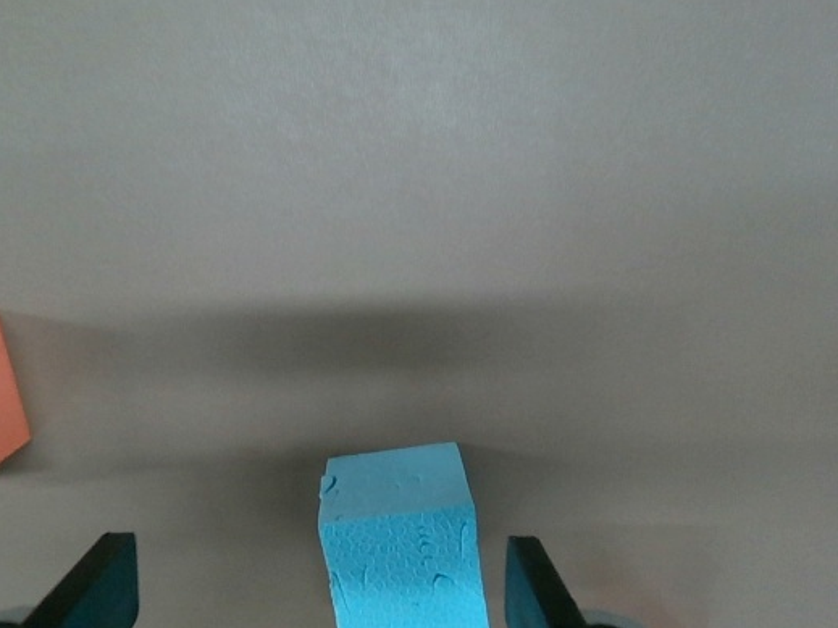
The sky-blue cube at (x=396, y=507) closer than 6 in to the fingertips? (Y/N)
Y
